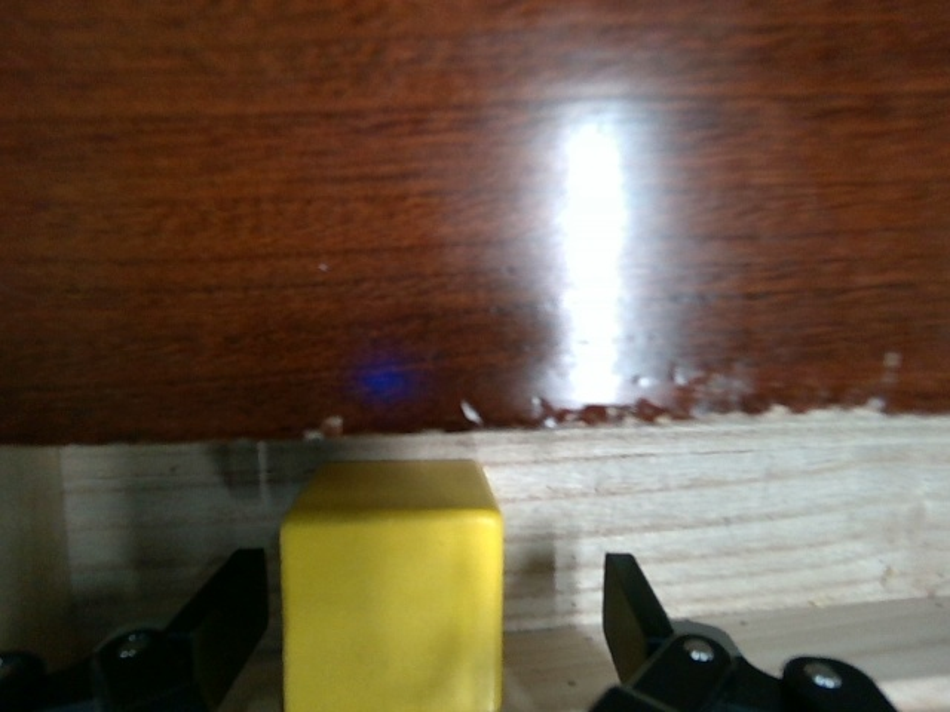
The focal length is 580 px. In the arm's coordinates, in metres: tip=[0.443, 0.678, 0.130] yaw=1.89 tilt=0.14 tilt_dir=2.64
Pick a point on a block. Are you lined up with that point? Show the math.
Block: pixel (392, 595)
Spot straight below the gripper: (440, 567)
Error right in the picture: about -0.012 m
Error up in the picture: about 0.010 m (measured in the arm's xy plane; from this camera angle, the point appears below the landing spot)
Picture right, in the arm's axes = (cos(yaw), sin(yaw)) = (cos(1.89), sin(1.89)) = (-0.314, 0.949)
Picture up, in the arm's axes = (-sin(yaw), cos(yaw)) = (-0.949, -0.314)
Move = error right * picture right + error up * picture up = -0.012 * (-0.314, 0.949) + 0.010 * (-0.949, -0.314) = (-0.006, -0.015) m
Goal = tip + move = (0.443, 0.678) + (-0.006, -0.015) = (0.437, 0.663) m
Distance to move = sqrt((-0.006)^2 + (-0.015)^2) = 0.016 m
Lined up (within 0.02 m)? 0.016 < 0.02, so yes
